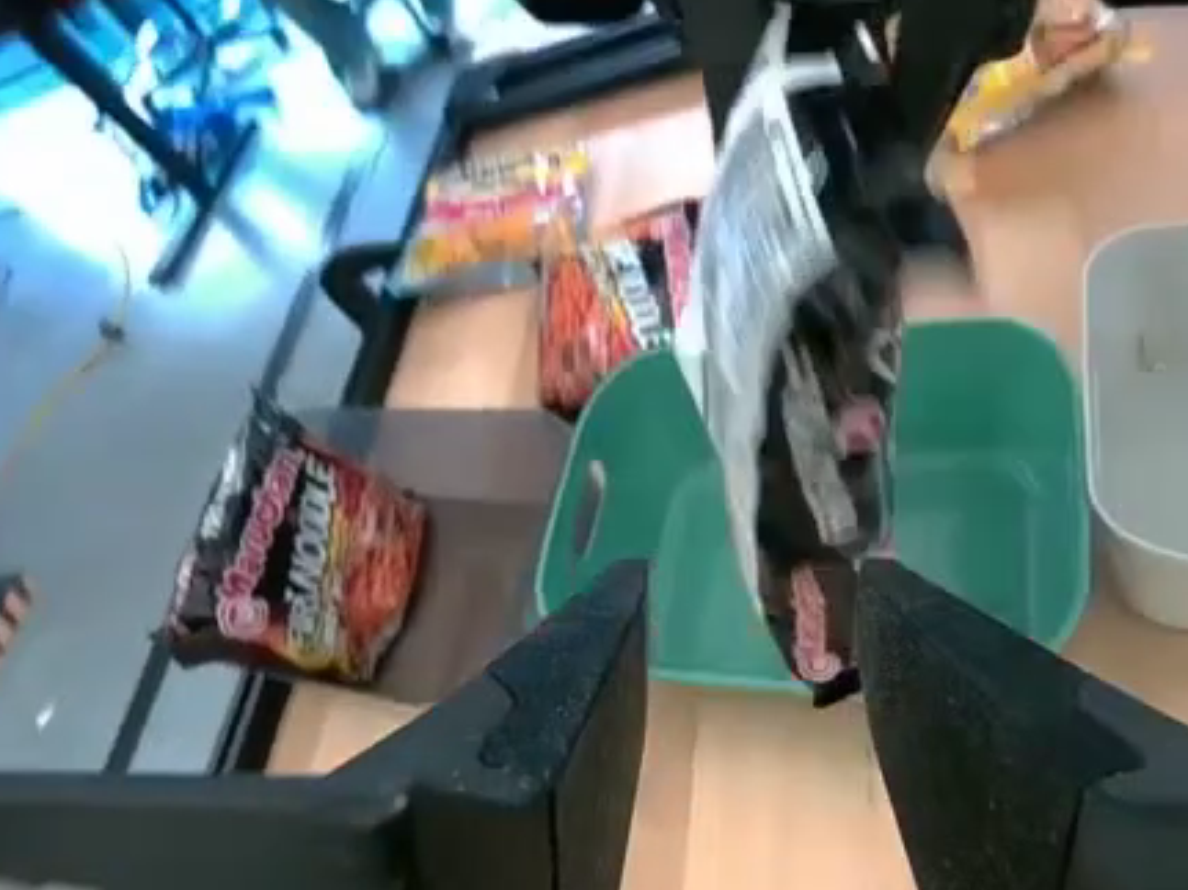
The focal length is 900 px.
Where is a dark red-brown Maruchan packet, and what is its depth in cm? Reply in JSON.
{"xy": [301, 563], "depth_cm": 43.7}
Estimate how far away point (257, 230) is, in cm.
271.2
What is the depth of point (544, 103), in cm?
70.7
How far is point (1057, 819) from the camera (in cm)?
6.0
